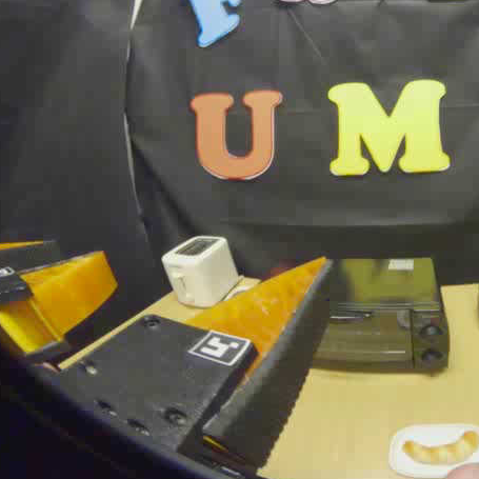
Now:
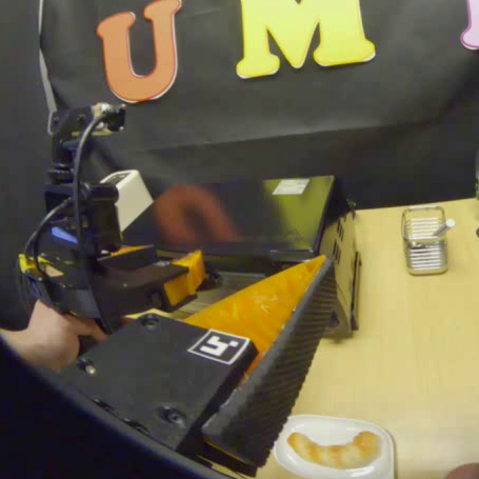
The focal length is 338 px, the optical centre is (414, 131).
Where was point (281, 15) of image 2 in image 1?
[373, 125]
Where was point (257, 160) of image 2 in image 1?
[342, 243]
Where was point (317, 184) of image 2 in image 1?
[421, 263]
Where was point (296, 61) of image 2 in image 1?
[383, 166]
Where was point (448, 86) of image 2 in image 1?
out of view
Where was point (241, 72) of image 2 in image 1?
[334, 169]
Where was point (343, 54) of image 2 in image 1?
[424, 163]
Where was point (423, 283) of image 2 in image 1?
out of view
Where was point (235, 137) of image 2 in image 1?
[322, 222]
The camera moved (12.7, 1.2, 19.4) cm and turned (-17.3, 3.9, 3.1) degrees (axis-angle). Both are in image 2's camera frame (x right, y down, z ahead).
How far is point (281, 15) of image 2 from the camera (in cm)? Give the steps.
In image 1: (373, 125)
Lens distortion: too large to triangulate
Estimated depth ≈ 71.7 cm
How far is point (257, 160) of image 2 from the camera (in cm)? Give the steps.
In image 1: (342, 243)
Lens distortion: too large to triangulate
Estimated depth ≈ 79.4 cm
